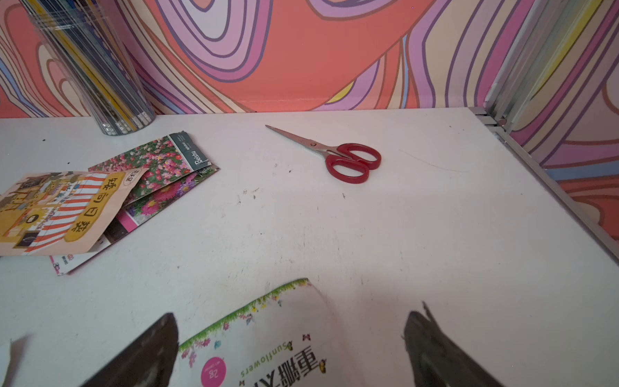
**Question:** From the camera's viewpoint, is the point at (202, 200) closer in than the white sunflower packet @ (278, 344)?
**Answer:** No.

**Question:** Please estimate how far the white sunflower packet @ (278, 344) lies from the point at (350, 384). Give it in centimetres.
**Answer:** 4.9 cm.

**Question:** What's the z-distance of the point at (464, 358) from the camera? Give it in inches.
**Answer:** 2.9 in.

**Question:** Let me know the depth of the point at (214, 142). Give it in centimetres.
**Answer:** 33.2 cm.

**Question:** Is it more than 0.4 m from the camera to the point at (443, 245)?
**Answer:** No.

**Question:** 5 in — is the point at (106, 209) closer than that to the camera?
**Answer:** No.

